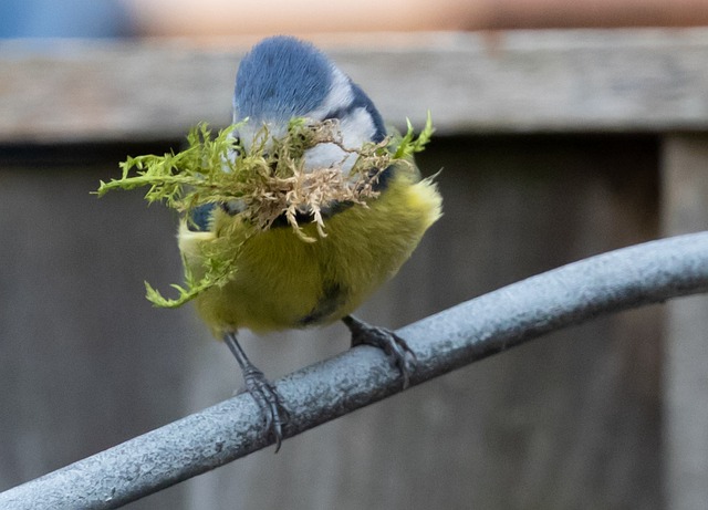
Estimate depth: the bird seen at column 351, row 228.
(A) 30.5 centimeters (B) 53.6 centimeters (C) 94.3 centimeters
A
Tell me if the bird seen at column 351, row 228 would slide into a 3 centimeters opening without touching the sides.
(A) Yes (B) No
B
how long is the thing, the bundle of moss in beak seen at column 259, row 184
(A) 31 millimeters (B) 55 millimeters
B
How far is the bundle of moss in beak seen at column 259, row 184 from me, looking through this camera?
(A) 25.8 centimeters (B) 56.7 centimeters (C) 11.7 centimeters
A
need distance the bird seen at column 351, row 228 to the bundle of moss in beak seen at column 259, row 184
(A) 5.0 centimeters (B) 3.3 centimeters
A
